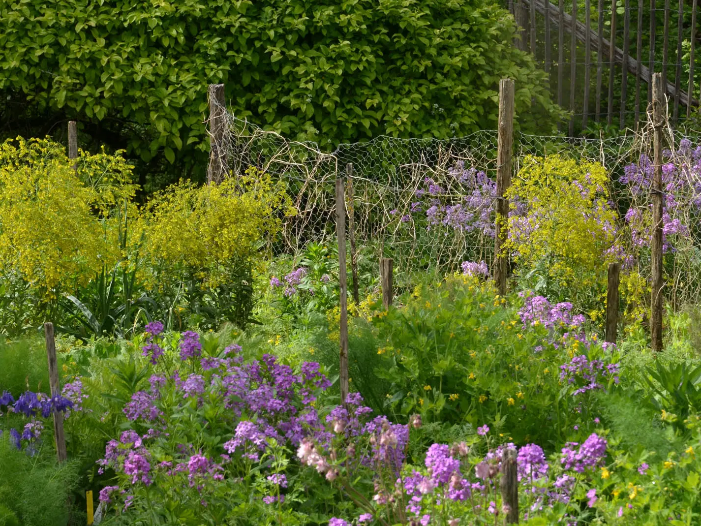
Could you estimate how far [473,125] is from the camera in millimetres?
15170

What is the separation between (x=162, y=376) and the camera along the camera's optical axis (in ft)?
20.1

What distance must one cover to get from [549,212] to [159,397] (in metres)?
4.84

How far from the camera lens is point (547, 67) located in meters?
16.5

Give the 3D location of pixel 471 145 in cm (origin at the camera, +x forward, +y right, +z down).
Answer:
(1400, 94, -91)

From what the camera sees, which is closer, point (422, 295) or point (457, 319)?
point (457, 319)

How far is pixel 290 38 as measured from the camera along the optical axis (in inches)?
580

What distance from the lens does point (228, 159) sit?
13.6 meters

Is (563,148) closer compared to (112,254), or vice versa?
(112,254)

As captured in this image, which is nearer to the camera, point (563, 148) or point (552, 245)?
point (552, 245)

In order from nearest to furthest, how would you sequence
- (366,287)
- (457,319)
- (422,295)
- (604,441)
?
(604,441) → (457,319) → (422,295) → (366,287)

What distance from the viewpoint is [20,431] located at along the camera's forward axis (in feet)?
19.8

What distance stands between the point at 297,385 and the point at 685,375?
1.32 m

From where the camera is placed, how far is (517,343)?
21.6ft

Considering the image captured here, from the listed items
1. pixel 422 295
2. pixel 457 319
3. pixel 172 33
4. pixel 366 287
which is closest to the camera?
pixel 457 319

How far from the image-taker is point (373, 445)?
15.6ft

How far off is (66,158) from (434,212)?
267cm

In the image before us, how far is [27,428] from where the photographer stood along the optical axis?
582 cm

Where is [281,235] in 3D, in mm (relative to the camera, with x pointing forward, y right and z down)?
(14272, -545, -214)

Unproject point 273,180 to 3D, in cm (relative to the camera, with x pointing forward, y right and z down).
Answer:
(1401, -60, -64)

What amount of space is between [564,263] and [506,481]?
21.2ft

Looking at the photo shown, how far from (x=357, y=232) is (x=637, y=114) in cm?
367

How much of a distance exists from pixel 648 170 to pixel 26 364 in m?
6.06
